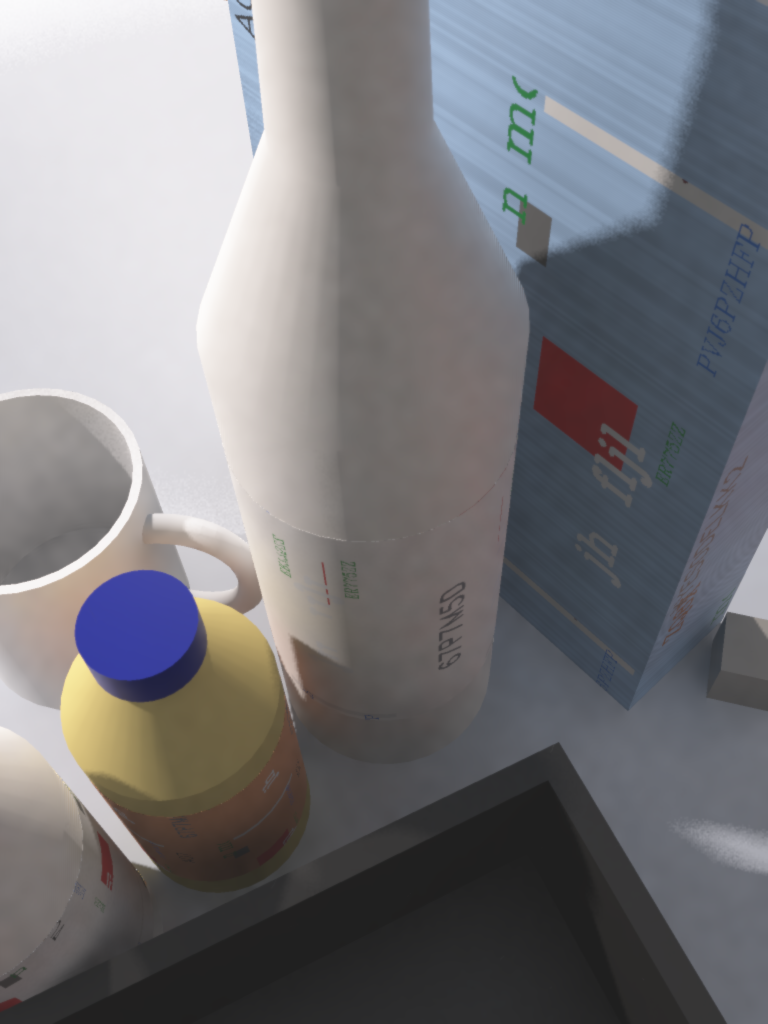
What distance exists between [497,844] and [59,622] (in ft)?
0.504

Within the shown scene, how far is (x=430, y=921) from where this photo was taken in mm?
350

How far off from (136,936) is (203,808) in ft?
0.194

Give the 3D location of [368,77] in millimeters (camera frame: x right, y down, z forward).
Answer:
(-3, -72, 179)

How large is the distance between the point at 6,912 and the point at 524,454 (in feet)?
0.628

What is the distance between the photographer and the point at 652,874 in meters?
0.359

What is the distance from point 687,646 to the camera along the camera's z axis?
0.391 metres

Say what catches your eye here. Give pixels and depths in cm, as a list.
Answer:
- mug [68,516]: 42.7 cm

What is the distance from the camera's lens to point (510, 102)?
0.801ft

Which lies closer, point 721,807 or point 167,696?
point 167,696

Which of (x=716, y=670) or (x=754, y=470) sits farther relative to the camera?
(x=716, y=670)

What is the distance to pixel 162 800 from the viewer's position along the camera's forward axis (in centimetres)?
28.1

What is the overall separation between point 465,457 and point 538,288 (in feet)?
0.204

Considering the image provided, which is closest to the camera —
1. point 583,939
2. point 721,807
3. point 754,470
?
point 754,470

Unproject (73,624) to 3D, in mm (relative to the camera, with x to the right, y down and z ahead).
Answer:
(-100, 36, 348)

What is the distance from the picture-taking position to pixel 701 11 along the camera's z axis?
0.191 meters

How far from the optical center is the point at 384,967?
1.124 ft

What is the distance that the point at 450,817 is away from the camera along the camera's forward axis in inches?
11.64
